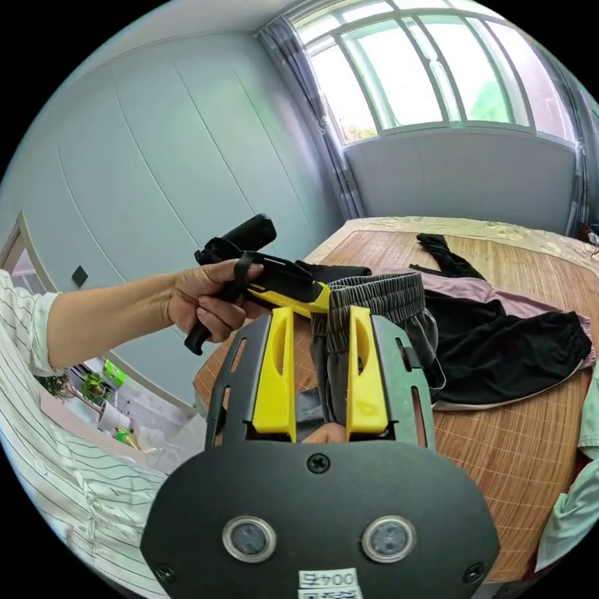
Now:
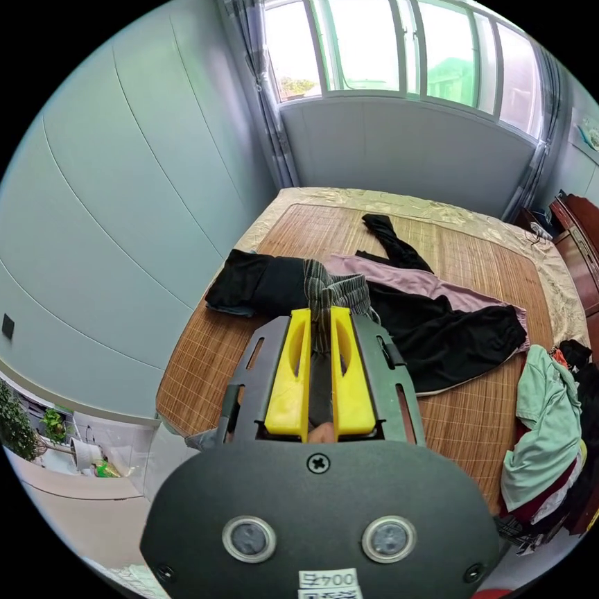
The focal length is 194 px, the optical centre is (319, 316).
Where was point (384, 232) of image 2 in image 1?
[437, 247]
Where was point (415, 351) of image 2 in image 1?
[463, 357]
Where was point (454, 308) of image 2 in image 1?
[508, 313]
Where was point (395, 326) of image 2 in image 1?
[442, 331]
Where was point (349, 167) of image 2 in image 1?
[411, 201]
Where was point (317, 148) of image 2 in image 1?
[380, 184]
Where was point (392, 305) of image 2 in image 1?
[441, 310]
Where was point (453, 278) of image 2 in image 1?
[509, 288]
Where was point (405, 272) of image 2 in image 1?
[457, 280]
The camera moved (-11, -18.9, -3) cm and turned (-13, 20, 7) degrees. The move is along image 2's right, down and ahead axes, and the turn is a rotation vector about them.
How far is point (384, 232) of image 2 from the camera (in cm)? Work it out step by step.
In image 1: (437, 247)
Lens distortion: too large to triangulate
Depth by eye ≈ 101.7 cm
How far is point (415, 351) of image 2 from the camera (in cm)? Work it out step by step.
In image 1: (463, 357)
Lens distortion: too large to triangulate
Depth by eye ≈ 71.8 cm
